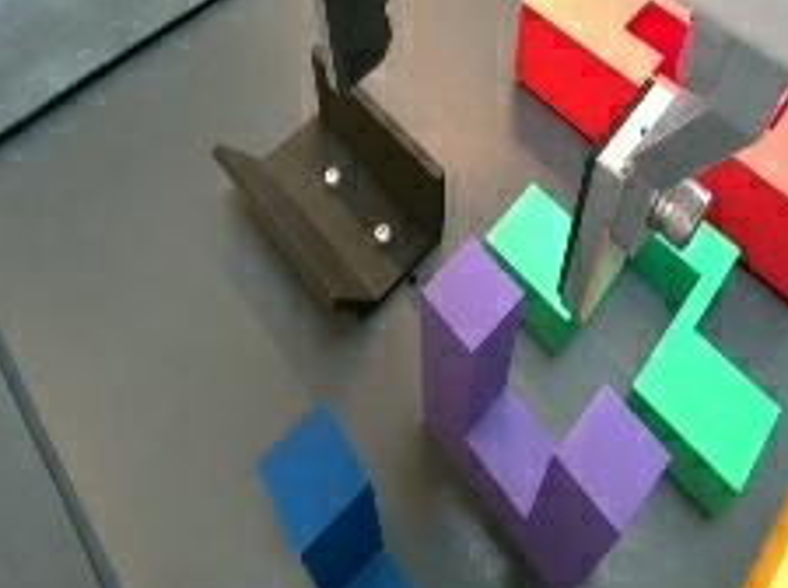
Would a block dropped immediately to the image-right of the blue block at pixel (316, 481) crowd the space between the blue block at pixel (316, 481) and the green block at pixel (530, 239)?
yes
In a NumPy image array indexed as img[row, col] with row 0 at the top, is the row index of the green block at pixel (530, 239) smaller than that of the blue block at pixel (316, 481)?
yes
To slide the blue block at pixel (316, 481) until it touches the green block at pixel (530, 239), which way, left or right, must the blue block at pixel (316, 481) be pushed as seen in the image?
right
Would `dist(the blue block at pixel (316, 481)) > dist(the green block at pixel (530, 239))` evaluate to true, with dist measured from the camera?
no
If the green block at pixel (530, 239) gets picked up only if it is not closer to the camera than the blue block at pixel (316, 481), does the green block at pixel (530, 239) get picked up?
yes
